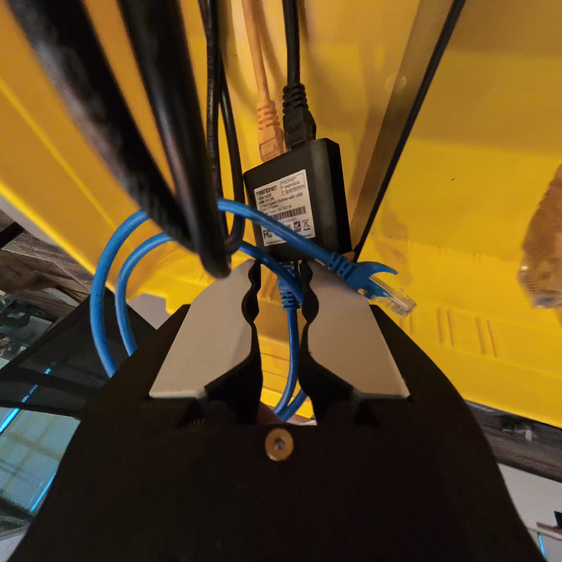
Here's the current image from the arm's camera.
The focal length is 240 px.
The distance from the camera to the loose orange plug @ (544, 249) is 2.7 inches.
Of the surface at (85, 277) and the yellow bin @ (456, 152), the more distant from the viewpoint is the surface at (85, 277).
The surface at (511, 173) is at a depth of 4.9 inches.
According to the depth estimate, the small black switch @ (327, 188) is 3.9 inches from the camera.
